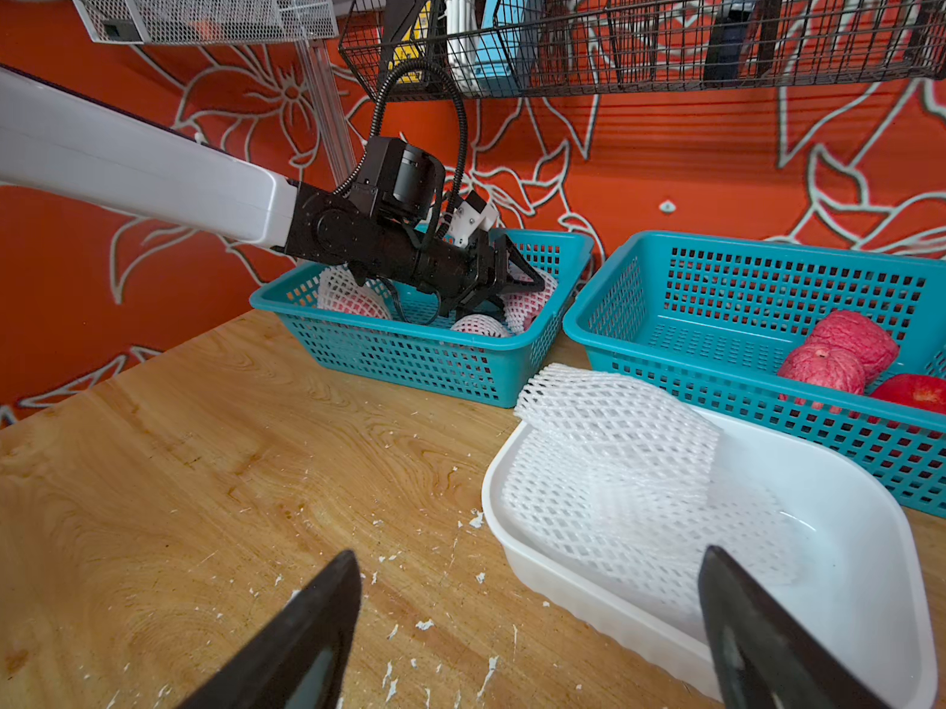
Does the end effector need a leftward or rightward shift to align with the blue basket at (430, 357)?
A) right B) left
B
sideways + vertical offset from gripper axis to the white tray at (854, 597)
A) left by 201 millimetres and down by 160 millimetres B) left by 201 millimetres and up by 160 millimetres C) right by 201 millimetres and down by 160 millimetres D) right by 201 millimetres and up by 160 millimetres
C
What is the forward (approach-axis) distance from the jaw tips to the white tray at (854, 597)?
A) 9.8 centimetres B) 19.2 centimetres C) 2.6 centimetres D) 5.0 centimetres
A
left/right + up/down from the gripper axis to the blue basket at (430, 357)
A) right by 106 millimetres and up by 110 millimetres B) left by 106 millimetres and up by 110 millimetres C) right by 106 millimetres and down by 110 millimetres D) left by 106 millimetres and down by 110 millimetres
D
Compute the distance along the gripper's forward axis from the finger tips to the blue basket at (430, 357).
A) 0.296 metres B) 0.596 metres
A
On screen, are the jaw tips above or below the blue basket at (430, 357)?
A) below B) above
A
